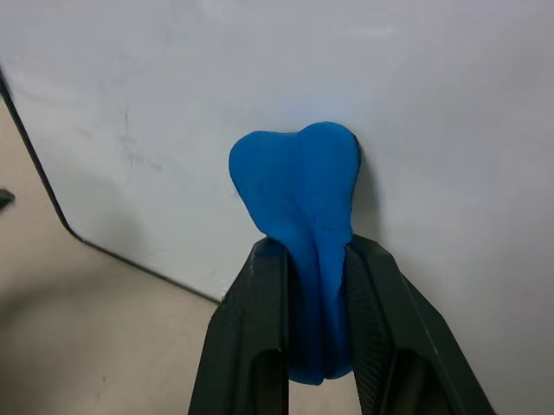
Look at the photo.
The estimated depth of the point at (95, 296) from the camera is 18.2 centimeters.
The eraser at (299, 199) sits 8.9 centimeters from the camera.
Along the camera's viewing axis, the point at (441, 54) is 7.4 centimeters out.
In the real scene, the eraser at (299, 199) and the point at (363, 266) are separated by 2.4 centimeters, point to point.
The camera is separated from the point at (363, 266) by 7.4 centimeters.
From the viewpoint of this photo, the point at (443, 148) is 8.6 centimeters away.
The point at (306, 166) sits 8.9 centimeters from the camera.
